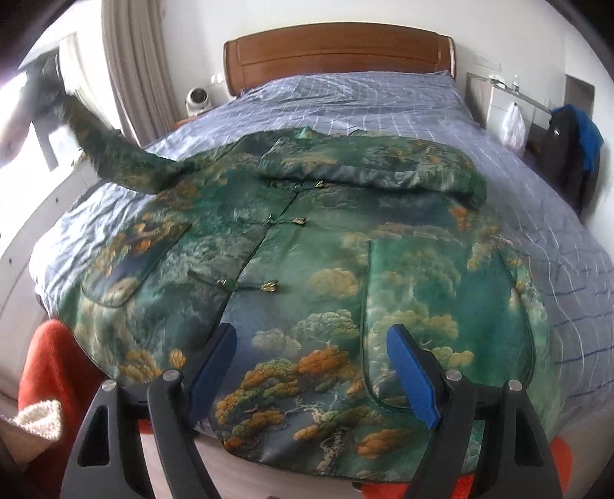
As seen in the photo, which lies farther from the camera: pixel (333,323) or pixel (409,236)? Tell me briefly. It's pixel (409,236).
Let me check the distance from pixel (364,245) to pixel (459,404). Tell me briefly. About 159 millimeters, straight-line.
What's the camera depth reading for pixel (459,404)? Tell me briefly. 53 millimeters or so.
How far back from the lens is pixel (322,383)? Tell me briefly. Approximately 136 millimeters.
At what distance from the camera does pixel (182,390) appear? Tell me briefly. Roughly 62 millimeters.
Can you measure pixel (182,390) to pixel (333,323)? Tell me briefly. Just about 111 millimeters.
